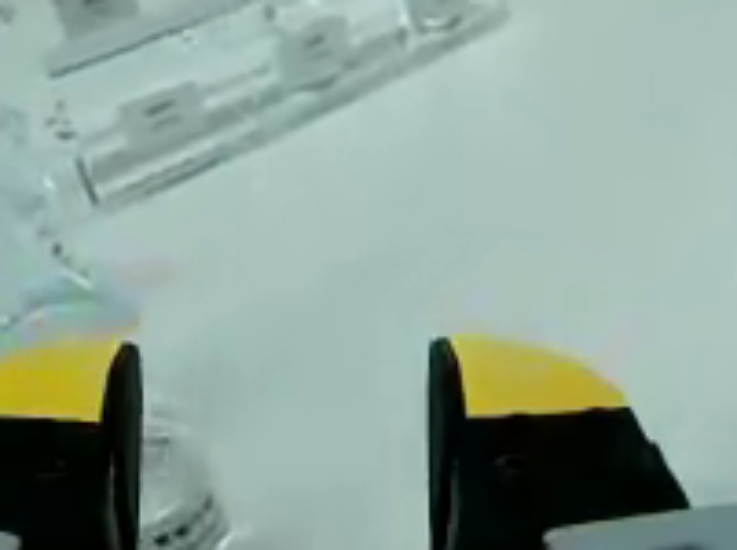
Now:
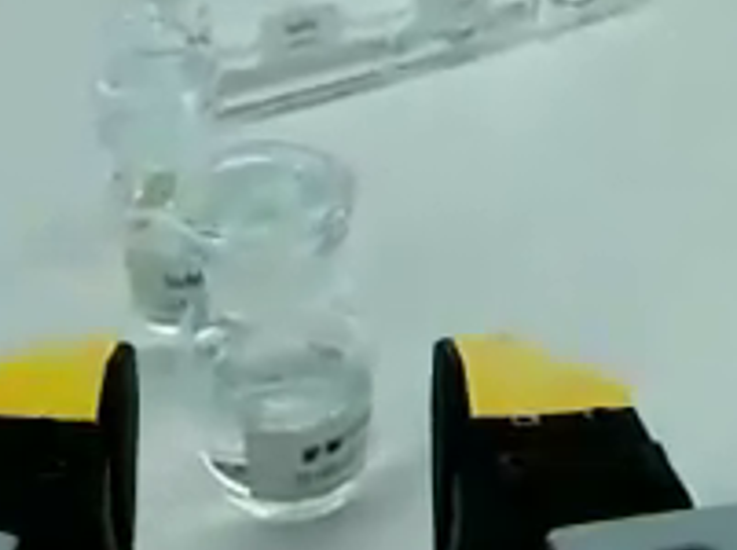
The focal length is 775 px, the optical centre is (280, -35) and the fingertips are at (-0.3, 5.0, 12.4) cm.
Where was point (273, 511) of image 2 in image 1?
out of view
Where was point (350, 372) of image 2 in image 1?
[184, 468]
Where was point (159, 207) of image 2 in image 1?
[45, 304]
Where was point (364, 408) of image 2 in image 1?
[205, 497]
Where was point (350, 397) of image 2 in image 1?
[187, 491]
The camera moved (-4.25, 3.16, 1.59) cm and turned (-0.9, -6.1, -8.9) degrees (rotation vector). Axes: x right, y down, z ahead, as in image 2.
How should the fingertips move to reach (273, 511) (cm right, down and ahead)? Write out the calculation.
In image 1: out of view, so can't triangulate
Depth ≈ 15.8 cm
Right of the camera ≈ -0.2 cm
Down from the camera ≈ 13.6 cm
From the fingertips = (right, down, depth) - fingertips = (-0.2, 13.6, 15.8) - (-0.3, 5.0, 12.4) = (0.1, 8.6, 3.4) cm
Would closing now pinch that exact spot? no
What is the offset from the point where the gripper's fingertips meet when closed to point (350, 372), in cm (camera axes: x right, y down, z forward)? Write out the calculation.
In image 1: (184, 468)
Lens distortion: too large to triangulate
Depth ≈ 15.9 cm
Right of the camera ≈ 1.6 cm
Down from the camera ≈ 9.3 cm
From the fingertips = (right, down, depth) - fingertips = (1.6, 9.3, 15.9) - (-0.3, 5.0, 12.4) = (1.9, 4.3, 3.5) cm
Would closing now pinch that exact spot? no
